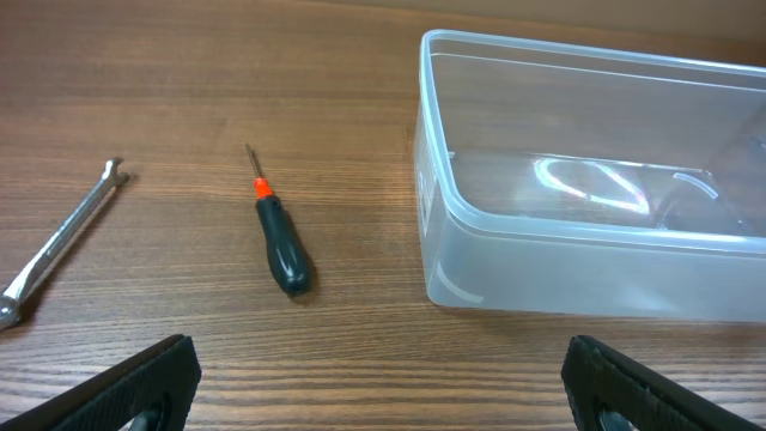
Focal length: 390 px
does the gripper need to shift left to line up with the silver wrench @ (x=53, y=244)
yes
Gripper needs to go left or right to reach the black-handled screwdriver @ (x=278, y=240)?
left
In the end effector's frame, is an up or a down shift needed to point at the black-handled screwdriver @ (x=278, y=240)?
down
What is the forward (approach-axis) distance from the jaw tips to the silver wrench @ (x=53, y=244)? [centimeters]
approximately 13.4 centimeters
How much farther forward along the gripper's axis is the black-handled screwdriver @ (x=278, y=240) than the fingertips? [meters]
approximately 0.147 meters
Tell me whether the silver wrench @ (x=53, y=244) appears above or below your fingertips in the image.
above
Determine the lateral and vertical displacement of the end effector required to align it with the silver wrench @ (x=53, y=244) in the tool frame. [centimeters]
left by 20.4 centimeters / down by 4.8 centimeters
